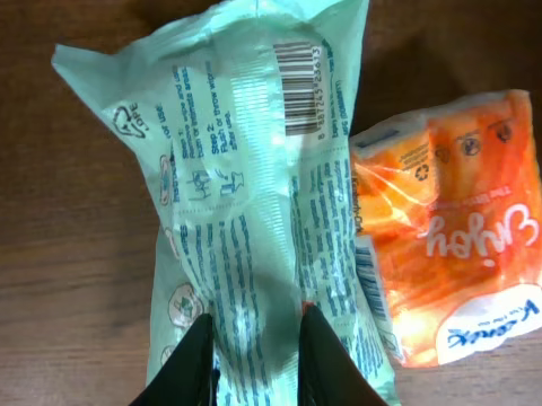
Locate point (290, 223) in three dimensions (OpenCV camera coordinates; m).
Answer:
(0.005, 0.005, 0.090)

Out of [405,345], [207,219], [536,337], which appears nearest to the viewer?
[207,219]

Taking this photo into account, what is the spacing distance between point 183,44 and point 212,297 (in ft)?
0.209

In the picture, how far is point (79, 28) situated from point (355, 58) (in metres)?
0.084

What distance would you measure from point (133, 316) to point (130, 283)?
13 mm

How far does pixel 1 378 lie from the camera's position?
133 millimetres

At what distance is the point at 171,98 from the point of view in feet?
0.278

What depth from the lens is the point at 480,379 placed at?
0.482 feet

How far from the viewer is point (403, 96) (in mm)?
121

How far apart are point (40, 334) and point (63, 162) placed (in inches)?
2.59

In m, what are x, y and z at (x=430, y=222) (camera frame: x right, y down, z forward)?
(0.044, 0.005, 0.103)

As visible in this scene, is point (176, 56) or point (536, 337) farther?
point (536, 337)

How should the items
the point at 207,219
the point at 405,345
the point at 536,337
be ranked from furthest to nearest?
the point at 536,337, the point at 405,345, the point at 207,219

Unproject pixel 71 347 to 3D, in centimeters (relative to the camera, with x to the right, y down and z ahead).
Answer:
(-7.5, 5.5, 13.3)

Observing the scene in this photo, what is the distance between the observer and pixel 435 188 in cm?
10.2

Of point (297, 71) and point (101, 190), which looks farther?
point (101, 190)

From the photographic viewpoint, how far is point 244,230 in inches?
3.38

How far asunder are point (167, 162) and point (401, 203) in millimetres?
63

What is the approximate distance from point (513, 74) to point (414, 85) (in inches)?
1.27

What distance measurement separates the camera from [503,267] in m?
0.104

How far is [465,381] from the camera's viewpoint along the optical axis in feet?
0.481

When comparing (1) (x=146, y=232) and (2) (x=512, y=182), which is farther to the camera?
(1) (x=146, y=232)

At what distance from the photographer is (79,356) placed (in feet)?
0.438
